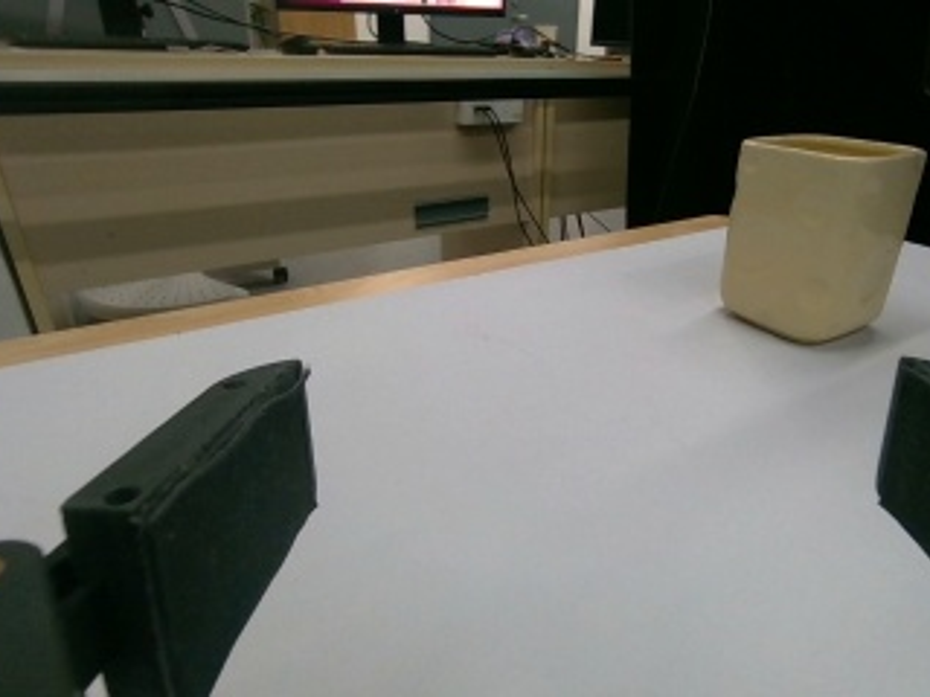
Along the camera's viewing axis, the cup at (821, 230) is 34.2 cm out.
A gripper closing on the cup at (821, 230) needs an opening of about 9.6 cm.
